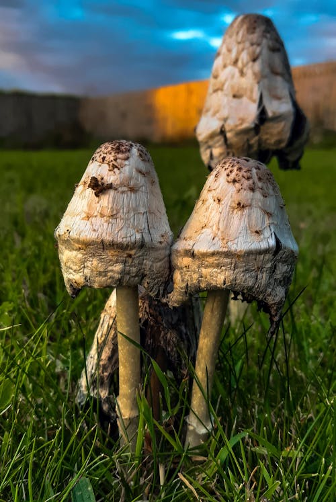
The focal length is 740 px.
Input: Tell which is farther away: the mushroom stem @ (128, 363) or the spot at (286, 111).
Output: That's the spot at (286, 111).
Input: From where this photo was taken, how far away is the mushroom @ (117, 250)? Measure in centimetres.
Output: I'd say 31.2 cm.
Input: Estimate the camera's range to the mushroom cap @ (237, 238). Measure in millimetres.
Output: Roughly 311 mm from the viewpoint.
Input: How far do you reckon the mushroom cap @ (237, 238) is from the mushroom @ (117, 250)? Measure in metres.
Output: Straight line: 0.051 m.
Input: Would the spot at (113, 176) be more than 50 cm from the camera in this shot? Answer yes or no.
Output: no
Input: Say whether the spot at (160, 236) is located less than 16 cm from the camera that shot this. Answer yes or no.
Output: no
